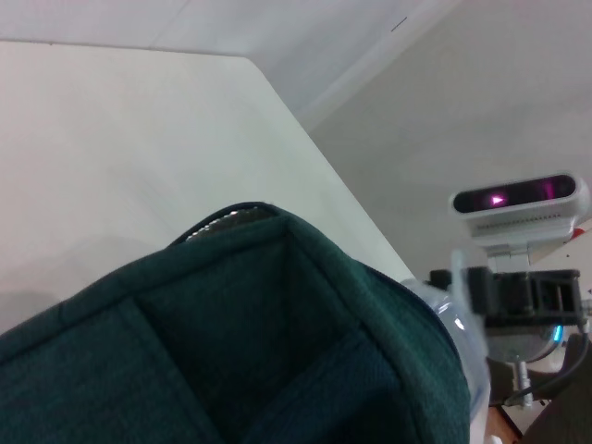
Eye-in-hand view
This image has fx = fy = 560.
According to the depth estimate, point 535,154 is 59.0 inches from the camera.
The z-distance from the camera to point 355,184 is 66.8 inches.
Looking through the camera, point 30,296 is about 13.4 inches away.
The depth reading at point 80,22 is 19.2 inches.
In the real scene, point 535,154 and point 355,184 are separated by 19.5 inches, point to point.
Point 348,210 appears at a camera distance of 30.8 inches.
